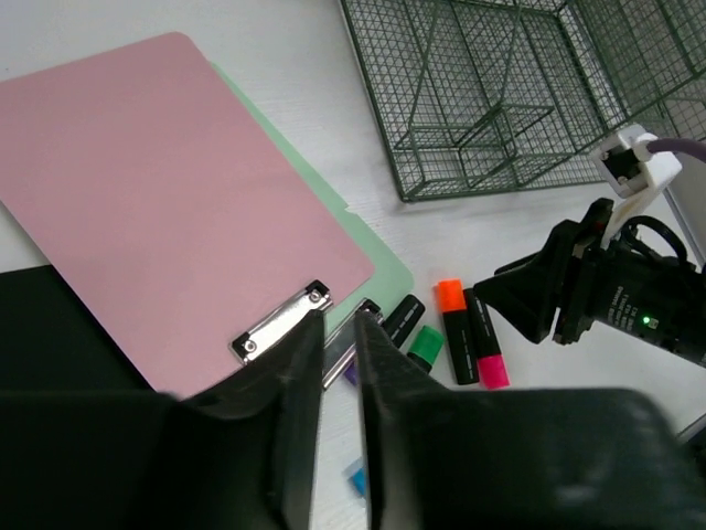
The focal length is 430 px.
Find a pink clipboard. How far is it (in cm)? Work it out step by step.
Pixel: (143, 179)
Edge pixels: (53, 68), (259, 321)
Span in the image = √((259 - 53)² + (321 - 68)²) = 326 px
Actual span ≈ 27.6 cm
Depth = focal length · actual span / span in the image = 430 · 27.6 / 326 = 36.4 cm
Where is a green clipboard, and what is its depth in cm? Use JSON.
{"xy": [391, 282], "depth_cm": 43.0}
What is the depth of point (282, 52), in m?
0.463
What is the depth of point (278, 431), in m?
0.076
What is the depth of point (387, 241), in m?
0.443
